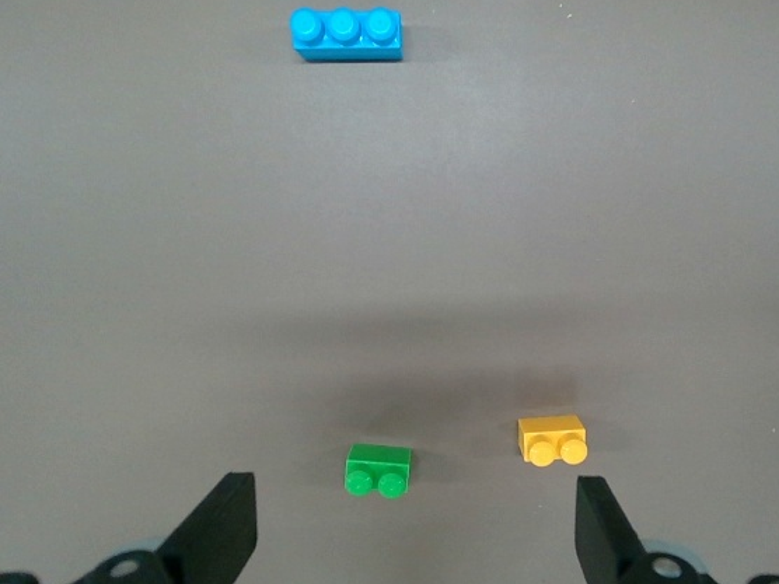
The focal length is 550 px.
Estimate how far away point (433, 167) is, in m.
0.53
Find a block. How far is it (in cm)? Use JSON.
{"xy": [343, 34], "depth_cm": 46.1}
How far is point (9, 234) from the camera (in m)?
0.52
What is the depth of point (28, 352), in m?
0.54
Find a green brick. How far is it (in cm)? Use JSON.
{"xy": [374, 465], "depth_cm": 53.3}
